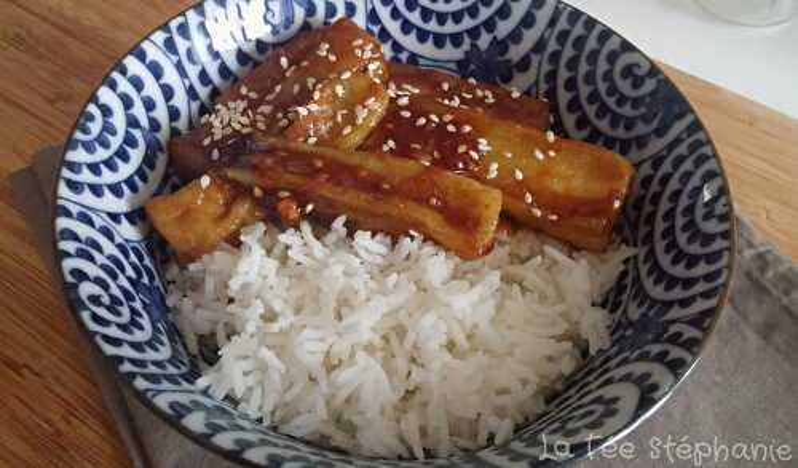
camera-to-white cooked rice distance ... 28.8 centimeters
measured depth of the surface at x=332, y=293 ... 28.9 centimeters
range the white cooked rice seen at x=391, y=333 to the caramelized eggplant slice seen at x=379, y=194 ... 3.5 centimeters
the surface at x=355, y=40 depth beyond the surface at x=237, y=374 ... 4.8 centimeters
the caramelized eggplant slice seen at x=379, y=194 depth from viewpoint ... 29.7 centimeters
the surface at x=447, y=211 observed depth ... 29.5 centimeters
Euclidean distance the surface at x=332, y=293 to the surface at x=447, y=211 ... 3.4 centimeters
